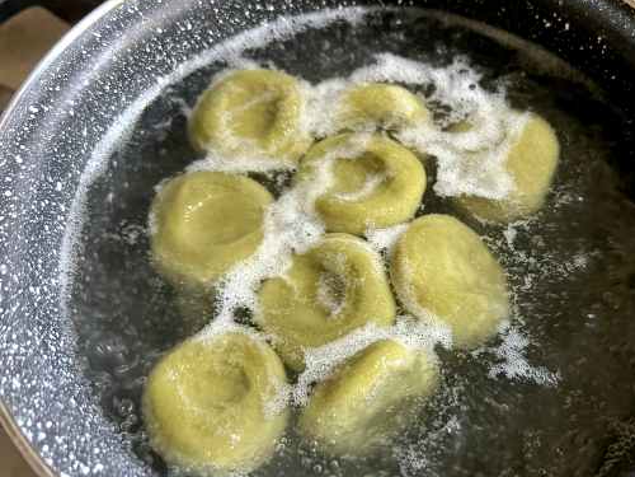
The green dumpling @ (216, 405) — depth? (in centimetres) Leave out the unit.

38.5

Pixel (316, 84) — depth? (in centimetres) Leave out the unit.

46.4

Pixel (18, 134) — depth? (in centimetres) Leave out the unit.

40.7

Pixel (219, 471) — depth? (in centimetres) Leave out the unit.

37.8

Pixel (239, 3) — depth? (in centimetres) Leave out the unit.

46.2

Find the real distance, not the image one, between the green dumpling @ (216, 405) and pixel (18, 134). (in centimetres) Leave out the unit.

11.4

